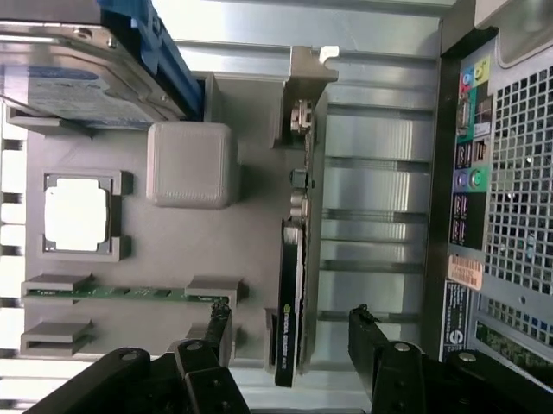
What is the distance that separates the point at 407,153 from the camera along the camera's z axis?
26.0 centimetres

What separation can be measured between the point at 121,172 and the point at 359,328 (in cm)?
19.2

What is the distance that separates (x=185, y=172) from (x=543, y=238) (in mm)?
171

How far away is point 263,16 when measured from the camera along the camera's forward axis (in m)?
0.254

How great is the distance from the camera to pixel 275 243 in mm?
256

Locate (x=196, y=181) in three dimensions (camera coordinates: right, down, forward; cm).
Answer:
(-2.6, -1.0, 11.2)

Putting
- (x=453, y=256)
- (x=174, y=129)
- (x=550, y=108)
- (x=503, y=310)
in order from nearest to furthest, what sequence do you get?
(x=174, y=129) → (x=550, y=108) → (x=503, y=310) → (x=453, y=256)

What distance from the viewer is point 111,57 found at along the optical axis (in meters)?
0.118

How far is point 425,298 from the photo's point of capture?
0.251 meters

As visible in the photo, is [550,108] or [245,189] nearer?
[550,108]

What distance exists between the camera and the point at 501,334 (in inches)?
8.37

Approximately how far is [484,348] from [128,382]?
237mm

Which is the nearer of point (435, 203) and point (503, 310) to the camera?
point (503, 310)

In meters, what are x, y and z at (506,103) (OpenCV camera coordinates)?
(0.135, -0.063, 0.197)

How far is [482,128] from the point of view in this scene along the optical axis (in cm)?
21.4

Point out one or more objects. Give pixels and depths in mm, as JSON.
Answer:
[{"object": "gpu", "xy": [292, 268], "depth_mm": 179}]

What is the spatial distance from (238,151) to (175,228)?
0.074 metres

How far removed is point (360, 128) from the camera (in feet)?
0.850
